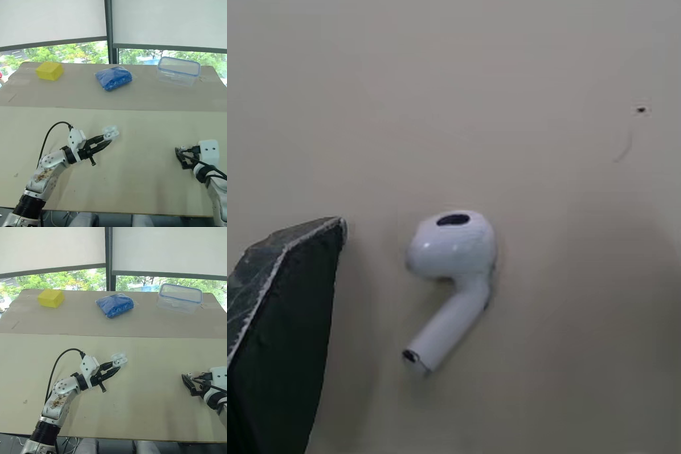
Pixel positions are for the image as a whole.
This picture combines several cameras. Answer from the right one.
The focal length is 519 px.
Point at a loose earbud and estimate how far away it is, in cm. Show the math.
Location: (448, 259)
Endpoints: (448, 356), (452, 210)
Size in pixels = √((452 − 448)² + (356 − 210)²) = 146 px
True size ≈ 2.7 cm
Distance = focal length × true size / size in pixels = 519 × 2.7 / 146 = 9.6 cm
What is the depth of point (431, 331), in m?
0.094
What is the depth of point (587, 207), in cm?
11.1
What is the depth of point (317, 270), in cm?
8.3
